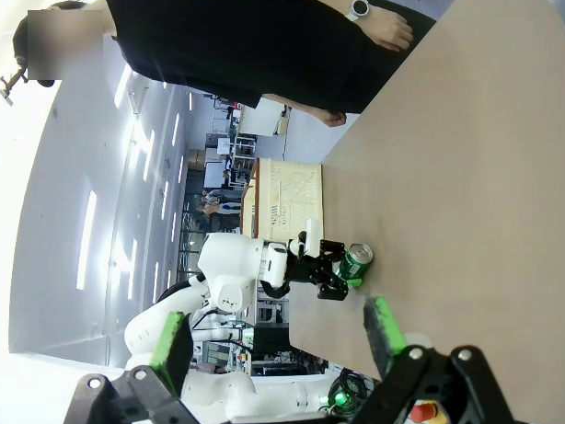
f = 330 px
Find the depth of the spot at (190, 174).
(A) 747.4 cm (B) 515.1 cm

(B)

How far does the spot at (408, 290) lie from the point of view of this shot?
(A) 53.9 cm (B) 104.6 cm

(A)

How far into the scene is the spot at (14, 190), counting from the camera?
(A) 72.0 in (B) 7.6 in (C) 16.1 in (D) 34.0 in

(A)

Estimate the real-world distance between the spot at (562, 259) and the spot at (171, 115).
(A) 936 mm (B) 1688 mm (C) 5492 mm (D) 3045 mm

(C)

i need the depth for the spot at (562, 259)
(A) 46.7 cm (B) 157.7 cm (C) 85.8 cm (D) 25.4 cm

(D)

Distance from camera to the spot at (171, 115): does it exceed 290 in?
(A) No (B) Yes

(A)

